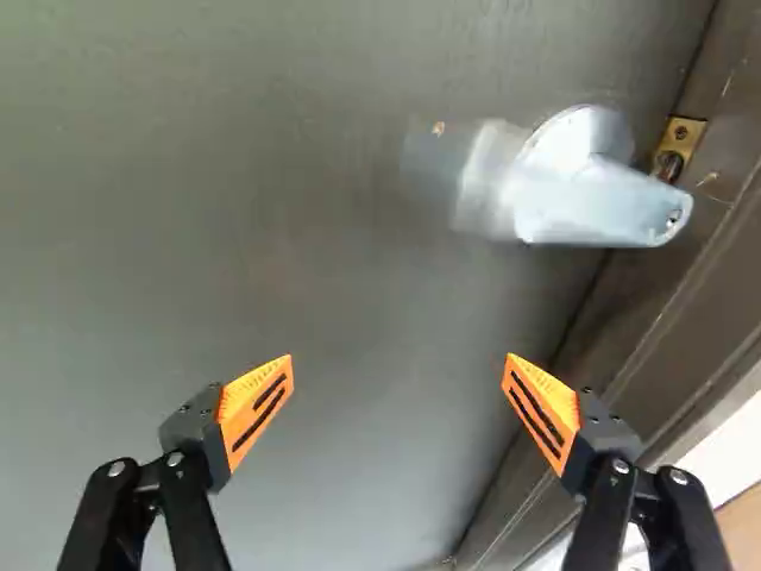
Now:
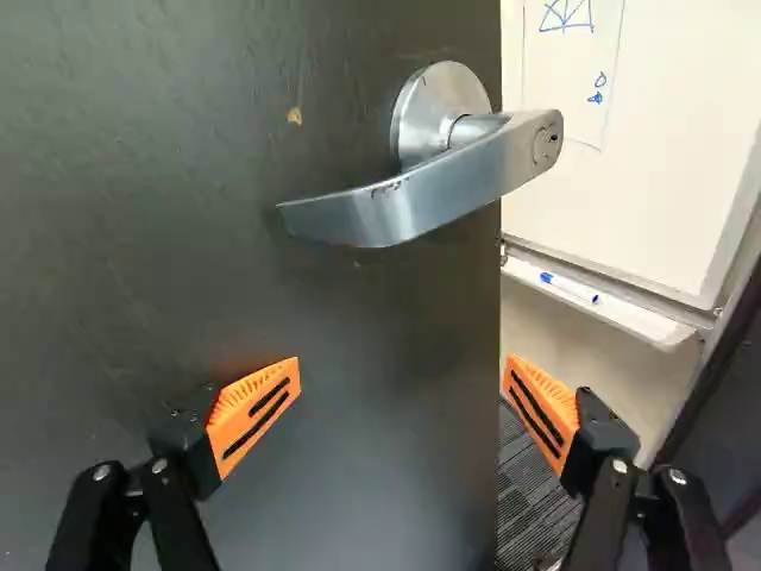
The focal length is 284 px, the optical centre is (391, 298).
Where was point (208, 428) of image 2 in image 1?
moved
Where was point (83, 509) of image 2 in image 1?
on the gripper
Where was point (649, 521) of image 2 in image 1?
on the gripper
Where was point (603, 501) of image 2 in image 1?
on the gripper
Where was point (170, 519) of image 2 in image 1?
on the gripper
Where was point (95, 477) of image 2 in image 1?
on the gripper
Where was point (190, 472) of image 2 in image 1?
on the gripper
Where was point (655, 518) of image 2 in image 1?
on the gripper
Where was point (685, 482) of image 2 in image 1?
on the gripper
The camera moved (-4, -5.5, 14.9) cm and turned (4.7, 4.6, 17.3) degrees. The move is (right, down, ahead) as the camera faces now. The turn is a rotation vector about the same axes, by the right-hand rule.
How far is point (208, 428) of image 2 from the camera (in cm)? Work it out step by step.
Match in image 1: it moved, so can't triangulate
Depth by eye ≈ 11.4 cm
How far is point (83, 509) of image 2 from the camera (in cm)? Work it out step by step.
Match in image 1: it moves with the camera, so can't triangulate
Depth by eye ≈ 8.7 cm
